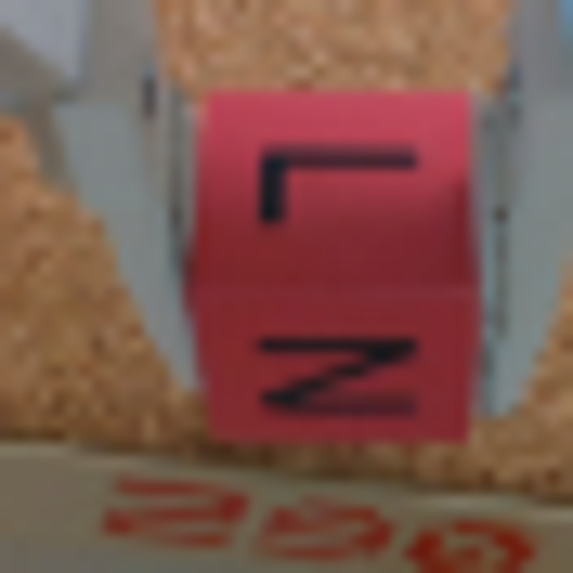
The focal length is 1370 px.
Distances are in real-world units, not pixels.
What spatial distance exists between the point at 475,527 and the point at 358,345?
0.060m

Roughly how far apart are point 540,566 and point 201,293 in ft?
0.339

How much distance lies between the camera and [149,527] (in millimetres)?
246

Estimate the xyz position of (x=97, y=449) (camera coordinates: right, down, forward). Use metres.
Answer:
(-0.031, 0.027, 0.226)

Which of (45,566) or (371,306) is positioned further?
(45,566)

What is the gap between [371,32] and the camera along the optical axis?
28.9 cm

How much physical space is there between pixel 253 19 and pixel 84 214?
0.202ft

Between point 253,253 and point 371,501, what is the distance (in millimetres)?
64

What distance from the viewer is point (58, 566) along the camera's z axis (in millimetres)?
326

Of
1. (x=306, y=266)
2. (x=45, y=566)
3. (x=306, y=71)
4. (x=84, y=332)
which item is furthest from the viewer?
(x=45, y=566)

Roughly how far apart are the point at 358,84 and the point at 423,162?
8.6 centimetres

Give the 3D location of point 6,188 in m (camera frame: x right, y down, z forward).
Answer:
(-0.049, -0.017, 0.249)

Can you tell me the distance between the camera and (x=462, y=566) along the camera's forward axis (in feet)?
0.839

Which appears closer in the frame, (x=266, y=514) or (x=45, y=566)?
(x=266, y=514)

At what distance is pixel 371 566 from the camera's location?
10.13 inches

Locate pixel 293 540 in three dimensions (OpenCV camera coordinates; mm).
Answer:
(1, 46, 249)

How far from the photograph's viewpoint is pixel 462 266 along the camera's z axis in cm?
18.7

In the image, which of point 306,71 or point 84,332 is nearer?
point 84,332

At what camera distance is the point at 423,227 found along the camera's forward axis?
191 millimetres

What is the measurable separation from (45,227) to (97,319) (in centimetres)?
2.0

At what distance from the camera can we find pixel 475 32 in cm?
29.4

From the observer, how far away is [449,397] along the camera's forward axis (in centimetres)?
21.0

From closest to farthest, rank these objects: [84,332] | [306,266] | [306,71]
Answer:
[306,266] → [84,332] → [306,71]
